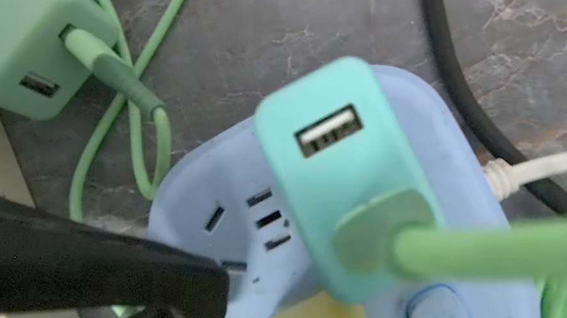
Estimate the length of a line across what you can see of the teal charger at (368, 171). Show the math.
Real size ~ 2.5 cm
Edges: (291, 210), (412, 149)
Apparent size = sqrt((412 - 291)**2 + (210 - 149)**2) = 136 px
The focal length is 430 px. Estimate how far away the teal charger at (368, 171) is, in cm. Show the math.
Depth = focal length * real size / apparent size = 430 * 2.5 / 136 = 7.9 cm
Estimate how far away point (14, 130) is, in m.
0.160
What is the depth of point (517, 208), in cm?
15.3
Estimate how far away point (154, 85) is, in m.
0.161
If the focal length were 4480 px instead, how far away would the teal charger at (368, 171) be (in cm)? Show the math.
Depth = focal length * real size / apparent size = 4480 * 2.5 / 136 = 82.4 cm
